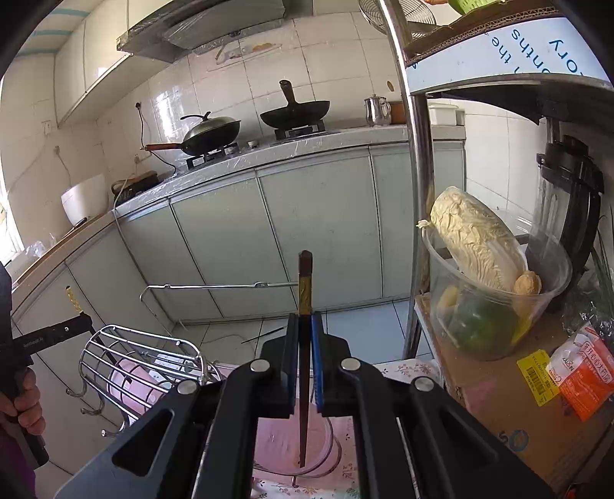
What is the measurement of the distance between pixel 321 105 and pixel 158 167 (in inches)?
44.48

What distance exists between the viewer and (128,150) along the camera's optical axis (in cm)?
117.4

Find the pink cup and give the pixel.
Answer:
(284, 441)

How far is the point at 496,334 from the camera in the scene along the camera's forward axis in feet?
0.757

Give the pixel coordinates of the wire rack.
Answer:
(134, 346)

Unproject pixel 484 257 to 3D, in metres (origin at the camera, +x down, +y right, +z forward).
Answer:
(-0.005, 0.246, 0.259)

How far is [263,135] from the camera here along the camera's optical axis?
1182 millimetres

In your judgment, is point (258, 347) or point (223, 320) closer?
point (258, 347)

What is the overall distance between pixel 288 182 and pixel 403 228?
0.460 metres

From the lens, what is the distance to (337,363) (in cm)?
8.3

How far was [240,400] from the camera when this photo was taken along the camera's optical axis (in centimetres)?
6.1

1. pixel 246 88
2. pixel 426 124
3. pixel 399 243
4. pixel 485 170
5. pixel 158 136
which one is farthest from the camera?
pixel 158 136

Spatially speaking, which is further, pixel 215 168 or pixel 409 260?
pixel 409 260

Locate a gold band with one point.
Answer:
(305, 284)

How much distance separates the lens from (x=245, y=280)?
3.327 ft

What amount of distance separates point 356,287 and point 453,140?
728 millimetres

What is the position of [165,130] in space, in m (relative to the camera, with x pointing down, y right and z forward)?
(-0.826, -0.887, 1.134)

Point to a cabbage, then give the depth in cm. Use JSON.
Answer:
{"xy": [476, 238], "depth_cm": 25.8}

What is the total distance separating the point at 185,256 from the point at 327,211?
2.108ft

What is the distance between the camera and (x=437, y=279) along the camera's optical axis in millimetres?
361

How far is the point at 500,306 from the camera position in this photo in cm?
23.6
